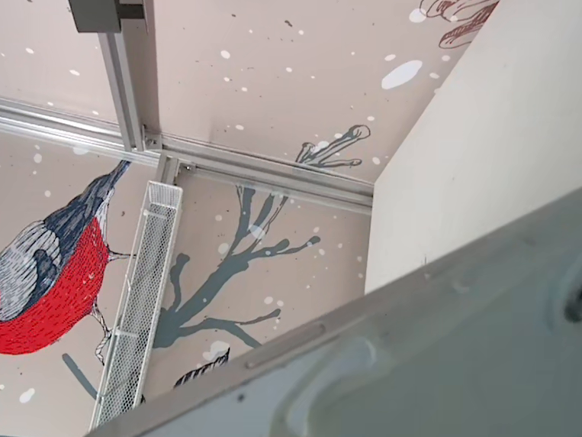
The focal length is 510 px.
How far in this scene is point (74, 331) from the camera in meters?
0.790

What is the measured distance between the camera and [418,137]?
0.722 meters

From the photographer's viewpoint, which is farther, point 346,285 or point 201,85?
point 346,285

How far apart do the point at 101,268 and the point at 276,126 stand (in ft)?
1.159

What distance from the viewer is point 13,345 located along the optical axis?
2.514ft

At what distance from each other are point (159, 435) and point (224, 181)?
83.7cm

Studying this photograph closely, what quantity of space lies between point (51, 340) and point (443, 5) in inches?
27.06

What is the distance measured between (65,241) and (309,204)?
0.415 m

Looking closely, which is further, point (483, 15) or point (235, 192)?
point (235, 192)

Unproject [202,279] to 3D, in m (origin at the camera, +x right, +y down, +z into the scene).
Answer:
(-0.148, 0.098, 0.857)

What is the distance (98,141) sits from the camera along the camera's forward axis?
34.89 inches

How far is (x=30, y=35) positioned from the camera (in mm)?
743

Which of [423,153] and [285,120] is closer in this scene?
[423,153]

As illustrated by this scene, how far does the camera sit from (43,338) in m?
0.778

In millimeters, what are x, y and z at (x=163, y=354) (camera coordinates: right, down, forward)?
(-204, 204, 802)

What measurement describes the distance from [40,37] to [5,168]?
0.228 metres

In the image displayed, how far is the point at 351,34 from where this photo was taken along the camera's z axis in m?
0.662

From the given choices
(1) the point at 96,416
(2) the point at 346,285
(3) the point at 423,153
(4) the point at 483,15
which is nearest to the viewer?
(4) the point at 483,15

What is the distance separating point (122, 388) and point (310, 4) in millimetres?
538

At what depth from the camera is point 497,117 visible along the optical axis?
504 mm

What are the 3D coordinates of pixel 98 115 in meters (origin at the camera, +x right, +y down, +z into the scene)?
(-0.315, -0.149, 0.870)

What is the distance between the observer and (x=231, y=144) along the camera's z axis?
2.953 ft

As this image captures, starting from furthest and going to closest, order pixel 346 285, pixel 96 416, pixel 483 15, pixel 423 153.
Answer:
1. pixel 346 285
2. pixel 96 416
3. pixel 423 153
4. pixel 483 15
